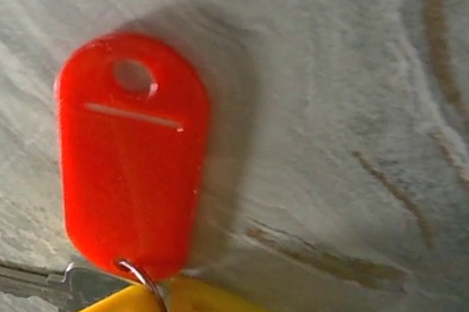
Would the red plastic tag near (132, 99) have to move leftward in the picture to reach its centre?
No
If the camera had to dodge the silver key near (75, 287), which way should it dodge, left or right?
Right
